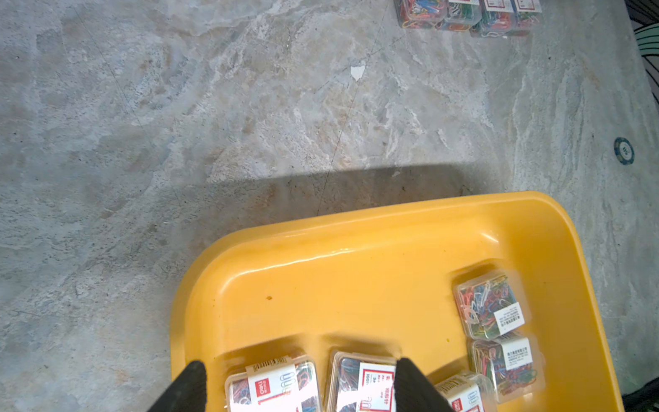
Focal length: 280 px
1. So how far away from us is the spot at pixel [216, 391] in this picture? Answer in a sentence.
The camera is separated from the spot at pixel [216, 391] by 7.9 inches.
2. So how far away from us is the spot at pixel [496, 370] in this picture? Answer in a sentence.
The camera is separated from the spot at pixel [496, 370] by 10.9 inches.
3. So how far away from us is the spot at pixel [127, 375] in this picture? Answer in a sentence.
The camera is separated from the spot at pixel [127, 375] by 7.3 inches.
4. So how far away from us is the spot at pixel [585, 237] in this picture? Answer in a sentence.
The camera is separated from the spot at pixel [585, 237] by 15.7 inches.
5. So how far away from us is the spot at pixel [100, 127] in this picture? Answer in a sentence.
The camera is separated from the spot at pixel [100, 127] by 8.1 inches.
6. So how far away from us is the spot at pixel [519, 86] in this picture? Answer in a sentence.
The camera is separated from the spot at pixel [519, 86] by 15.7 inches.
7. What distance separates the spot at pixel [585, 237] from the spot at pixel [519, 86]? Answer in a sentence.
The distance separating the spot at pixel [585, 237] and the spot at pixel [519, 86] is roughly 7.8 inches.
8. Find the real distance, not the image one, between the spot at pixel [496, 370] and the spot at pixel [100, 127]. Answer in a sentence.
The spot at pixel [100, 127] lies at a distance from the spot at pixel [496, 370] of about 15.6 inches.
